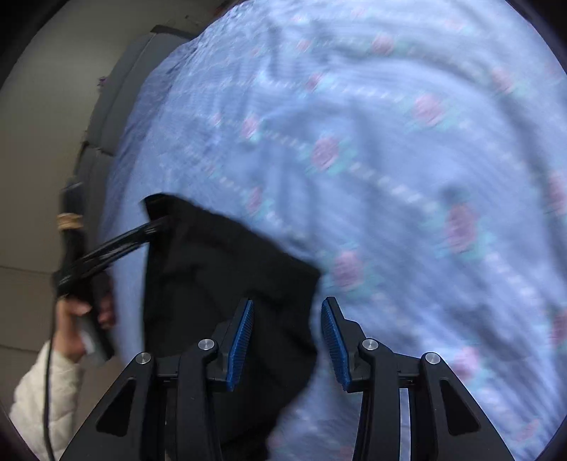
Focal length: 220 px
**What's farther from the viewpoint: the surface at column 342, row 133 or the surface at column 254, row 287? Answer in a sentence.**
The more distant is the surface at column 254, row 287.

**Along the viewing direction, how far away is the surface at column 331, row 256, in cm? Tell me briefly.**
Maybe 10.8 cm.

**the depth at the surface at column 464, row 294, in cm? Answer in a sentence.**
The depth is 6.5 cm.

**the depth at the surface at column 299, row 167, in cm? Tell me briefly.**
Close to 12.6 cm.

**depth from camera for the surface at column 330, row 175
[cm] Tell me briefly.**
Roughly 11.2 cm.

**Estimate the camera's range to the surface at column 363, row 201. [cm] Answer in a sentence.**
Its depth is about 9.9 cm.

